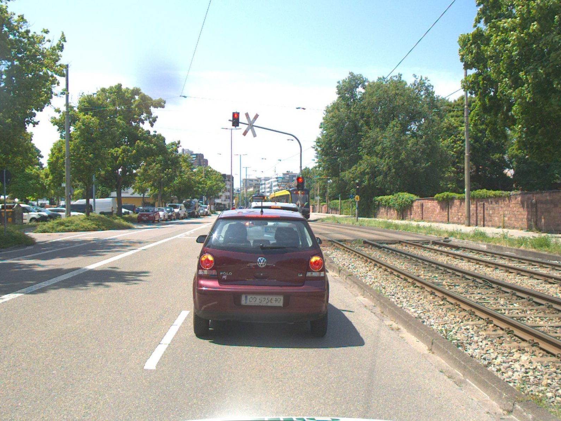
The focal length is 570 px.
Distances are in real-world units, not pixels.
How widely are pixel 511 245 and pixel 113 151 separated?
3609 centimetres

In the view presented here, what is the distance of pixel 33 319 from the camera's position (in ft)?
24.1

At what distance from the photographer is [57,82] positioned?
994 inches

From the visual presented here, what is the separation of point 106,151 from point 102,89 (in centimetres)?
590

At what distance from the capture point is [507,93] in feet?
76.0

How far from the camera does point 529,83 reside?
22895mm

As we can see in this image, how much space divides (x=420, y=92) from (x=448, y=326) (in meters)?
69.8

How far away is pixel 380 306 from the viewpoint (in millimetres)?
9188

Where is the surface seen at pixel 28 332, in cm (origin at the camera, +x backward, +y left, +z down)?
(-661, 297, 137)

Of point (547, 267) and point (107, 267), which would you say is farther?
point (547, 267)

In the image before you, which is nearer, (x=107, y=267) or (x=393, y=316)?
(x=393, y=316)

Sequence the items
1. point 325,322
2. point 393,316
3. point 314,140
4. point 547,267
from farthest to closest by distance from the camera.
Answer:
point 314,140
point 547,267
point 393,316
point 325,322

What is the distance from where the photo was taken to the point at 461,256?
59.2 feet

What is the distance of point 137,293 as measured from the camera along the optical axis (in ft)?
31.9

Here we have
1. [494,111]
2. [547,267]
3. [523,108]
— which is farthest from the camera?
[494,111]

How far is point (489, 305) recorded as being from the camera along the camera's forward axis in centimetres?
936

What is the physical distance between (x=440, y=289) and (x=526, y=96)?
14.9 metres

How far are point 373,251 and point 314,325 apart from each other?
13.4 meters

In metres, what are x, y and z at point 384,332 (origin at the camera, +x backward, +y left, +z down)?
(-7.20, -1.31, 1.47)

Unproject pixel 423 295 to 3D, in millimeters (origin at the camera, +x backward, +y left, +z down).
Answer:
(-10441, -2617, 1477)

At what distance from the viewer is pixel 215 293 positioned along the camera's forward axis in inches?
252

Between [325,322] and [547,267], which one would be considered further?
[547,267]

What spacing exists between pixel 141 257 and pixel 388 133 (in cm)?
5556
